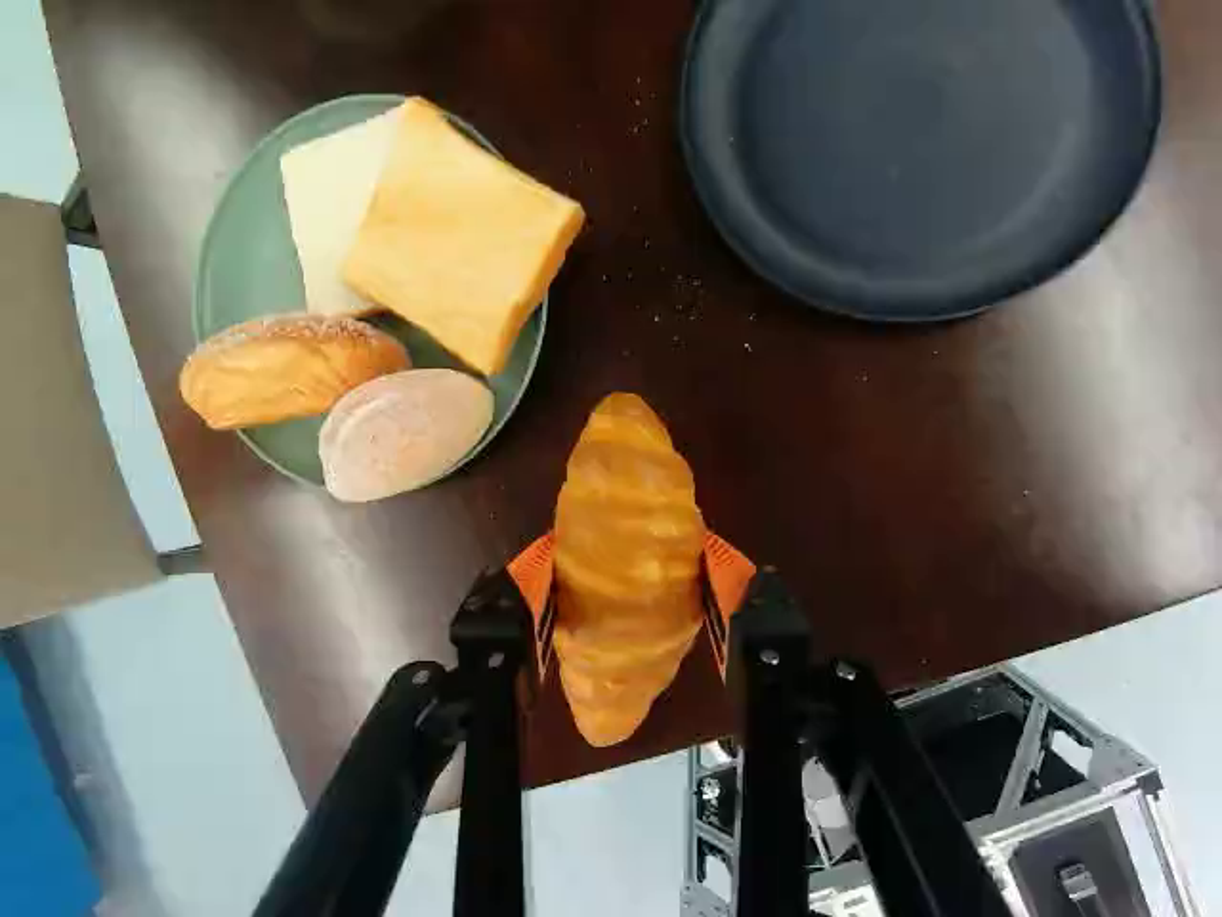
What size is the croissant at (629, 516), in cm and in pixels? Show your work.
Actual size ~ 13.5 cm
Edge pixels: (629, 394), (629, 734)
Size in the image = 734 - 394 = 340 px
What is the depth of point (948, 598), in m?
0.275
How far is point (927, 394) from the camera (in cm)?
26.9
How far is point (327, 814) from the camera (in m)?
0.089
